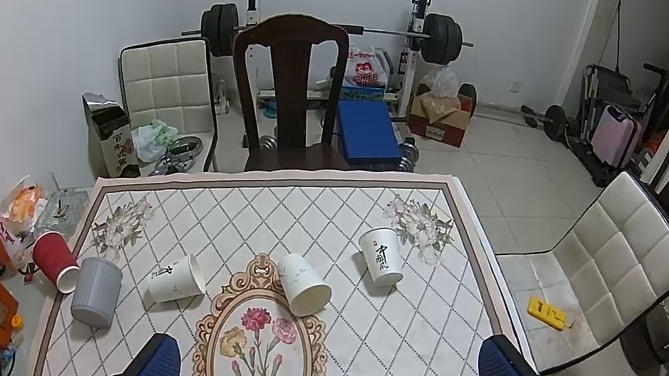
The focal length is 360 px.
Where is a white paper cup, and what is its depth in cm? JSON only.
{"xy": [307, 292], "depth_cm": 55.2}
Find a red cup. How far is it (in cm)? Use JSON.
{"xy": [52, 255], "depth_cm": 53.9}
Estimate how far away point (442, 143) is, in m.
2.293
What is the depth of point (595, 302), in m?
0.899
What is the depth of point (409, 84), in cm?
218.9
